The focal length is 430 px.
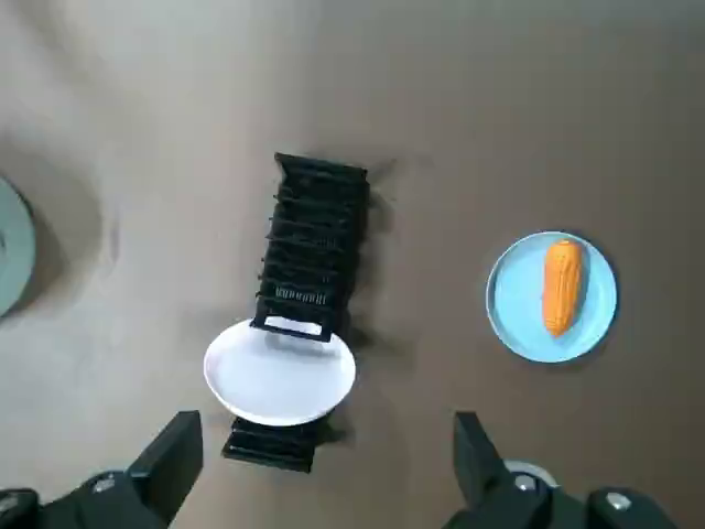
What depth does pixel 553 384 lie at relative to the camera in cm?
62.1

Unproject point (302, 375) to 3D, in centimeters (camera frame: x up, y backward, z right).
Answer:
(-14.1, -55.4, -6.7)

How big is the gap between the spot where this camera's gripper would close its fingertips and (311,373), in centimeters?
41.6

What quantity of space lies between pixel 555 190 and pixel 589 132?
96 millimetres

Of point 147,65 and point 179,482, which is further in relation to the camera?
point 147,65

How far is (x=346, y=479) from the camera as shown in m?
0.628

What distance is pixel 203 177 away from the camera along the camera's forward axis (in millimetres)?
617

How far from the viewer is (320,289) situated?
57.0cm

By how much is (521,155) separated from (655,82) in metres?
0.219

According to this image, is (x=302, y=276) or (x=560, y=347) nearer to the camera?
(x=302, y=276)

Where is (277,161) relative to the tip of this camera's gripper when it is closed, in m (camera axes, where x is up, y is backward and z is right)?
(0.191, -0.399, -0.092)

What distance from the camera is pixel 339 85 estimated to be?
0.611 meters

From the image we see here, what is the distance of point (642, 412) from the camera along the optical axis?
62.1 cm

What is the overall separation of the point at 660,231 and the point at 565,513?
2.176 ft

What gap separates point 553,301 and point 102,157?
675 mm

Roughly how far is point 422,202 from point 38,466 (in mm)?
690

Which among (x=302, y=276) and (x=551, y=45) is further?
(x=551, y=45)

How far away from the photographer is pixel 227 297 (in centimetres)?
62.2

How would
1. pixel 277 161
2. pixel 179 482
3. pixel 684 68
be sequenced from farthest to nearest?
pixel 684 68 → pixel 277 161 → pixel 179 482

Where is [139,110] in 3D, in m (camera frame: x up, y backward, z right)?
(0.226, -0.615, -0.312)

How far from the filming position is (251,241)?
619 millimetres

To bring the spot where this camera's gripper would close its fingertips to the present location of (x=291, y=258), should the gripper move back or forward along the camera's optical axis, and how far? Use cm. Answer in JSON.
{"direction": "forward", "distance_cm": 41.3}

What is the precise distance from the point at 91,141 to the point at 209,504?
1.844 feet

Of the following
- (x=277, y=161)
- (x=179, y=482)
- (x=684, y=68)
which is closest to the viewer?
(x=179, y=482)

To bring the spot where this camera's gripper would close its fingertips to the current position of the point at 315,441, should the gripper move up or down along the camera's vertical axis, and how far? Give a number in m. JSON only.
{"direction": "down", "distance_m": 0.192}

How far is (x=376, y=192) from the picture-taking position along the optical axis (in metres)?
0.615

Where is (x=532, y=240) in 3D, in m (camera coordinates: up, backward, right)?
(0.037, -0.611, 0.257)
